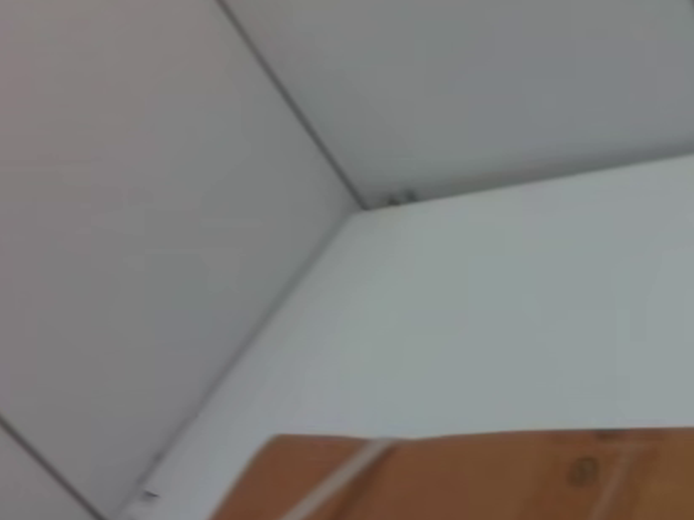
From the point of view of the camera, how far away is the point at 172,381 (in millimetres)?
808

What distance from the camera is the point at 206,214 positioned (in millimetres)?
846

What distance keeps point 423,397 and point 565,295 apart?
0.11 metres

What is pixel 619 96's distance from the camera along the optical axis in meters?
0.70

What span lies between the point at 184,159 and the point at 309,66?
13.1 centimetres

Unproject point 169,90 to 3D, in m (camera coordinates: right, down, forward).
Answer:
(-0.144, -0.138, 0.826)

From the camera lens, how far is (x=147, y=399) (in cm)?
79.0

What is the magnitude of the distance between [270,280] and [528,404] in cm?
35.3

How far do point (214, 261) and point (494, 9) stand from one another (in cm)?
30.6

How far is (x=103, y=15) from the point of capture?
791 mm

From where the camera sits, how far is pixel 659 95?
685 mm

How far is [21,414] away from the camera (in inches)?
28.73

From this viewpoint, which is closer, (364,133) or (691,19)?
(691,19)

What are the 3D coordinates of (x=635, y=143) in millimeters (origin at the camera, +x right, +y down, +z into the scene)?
(202, -81, 725)

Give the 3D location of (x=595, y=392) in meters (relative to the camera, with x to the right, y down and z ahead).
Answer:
(0.136, 0.073, 0.563)

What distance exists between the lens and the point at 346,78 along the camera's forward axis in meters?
0.84

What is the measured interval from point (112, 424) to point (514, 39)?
1.341ft

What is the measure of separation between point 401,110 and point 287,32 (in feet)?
0.38

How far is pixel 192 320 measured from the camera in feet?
2.71
